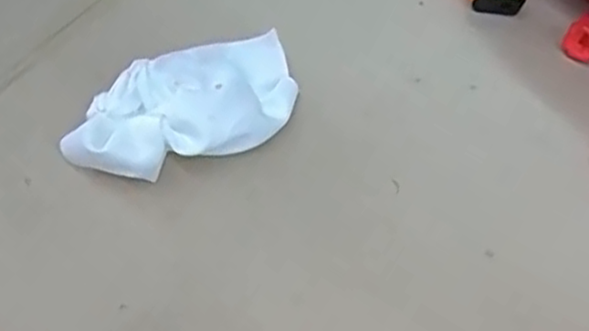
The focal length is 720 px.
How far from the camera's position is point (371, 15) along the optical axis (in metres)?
0.339

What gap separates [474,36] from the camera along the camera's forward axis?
33.9 cm

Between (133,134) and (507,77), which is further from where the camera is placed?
(507,77)

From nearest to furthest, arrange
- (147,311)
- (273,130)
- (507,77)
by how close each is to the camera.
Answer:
(147,311)
(273,130)
(507,77)

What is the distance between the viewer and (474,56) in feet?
1.094

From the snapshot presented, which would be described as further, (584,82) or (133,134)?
(584,82)

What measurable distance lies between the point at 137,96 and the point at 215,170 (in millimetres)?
44

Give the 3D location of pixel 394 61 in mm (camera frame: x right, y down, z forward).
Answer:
(43, -46, 327)

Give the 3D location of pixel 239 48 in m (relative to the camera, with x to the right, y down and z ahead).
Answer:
(-0.024, -0.051, 0.313)

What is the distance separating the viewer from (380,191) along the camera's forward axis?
0.296 meters

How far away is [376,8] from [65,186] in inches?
6.45

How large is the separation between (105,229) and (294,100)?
0.316ft

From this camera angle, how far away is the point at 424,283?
285 millimetres

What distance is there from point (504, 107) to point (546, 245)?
0.062 m

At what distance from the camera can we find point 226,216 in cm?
28.5

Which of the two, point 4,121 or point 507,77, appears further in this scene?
point 507,77

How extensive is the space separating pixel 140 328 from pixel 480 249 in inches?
5.35

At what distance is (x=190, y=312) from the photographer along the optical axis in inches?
10.54

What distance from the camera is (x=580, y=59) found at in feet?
1.115

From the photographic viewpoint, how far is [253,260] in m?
0.278

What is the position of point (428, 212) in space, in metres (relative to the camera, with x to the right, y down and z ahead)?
(0.053, 0.019, 0.295)

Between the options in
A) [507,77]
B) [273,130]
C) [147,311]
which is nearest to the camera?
[147,311]

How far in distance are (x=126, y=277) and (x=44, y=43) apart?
120 mm
